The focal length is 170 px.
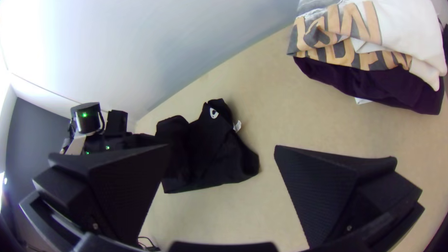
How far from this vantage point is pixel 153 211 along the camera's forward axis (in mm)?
590

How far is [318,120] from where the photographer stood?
27.7cm

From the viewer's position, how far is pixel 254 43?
1.816 ft

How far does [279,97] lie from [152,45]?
0.501m

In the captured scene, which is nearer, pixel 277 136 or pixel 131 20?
pixel 277 136

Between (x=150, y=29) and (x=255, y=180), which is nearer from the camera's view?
(x=255, y=180)

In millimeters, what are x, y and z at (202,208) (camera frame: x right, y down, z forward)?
(-59, 236, 419)

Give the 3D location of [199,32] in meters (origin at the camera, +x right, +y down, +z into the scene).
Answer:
(-0.085, -0.322, 0.499)

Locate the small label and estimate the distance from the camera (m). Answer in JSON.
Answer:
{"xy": [237, 126], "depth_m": 0.391}

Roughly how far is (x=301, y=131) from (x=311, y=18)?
20.7 cm

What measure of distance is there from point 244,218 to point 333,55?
36.7 cm

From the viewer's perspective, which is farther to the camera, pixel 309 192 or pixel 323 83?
pixel 323 83

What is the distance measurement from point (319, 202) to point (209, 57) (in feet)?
2.130

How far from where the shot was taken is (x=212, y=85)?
1.642 ft

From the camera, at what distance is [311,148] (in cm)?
27.6

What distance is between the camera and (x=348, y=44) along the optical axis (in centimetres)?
16.8

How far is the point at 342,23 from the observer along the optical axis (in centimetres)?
13.2

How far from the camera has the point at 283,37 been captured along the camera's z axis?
0.358 meters
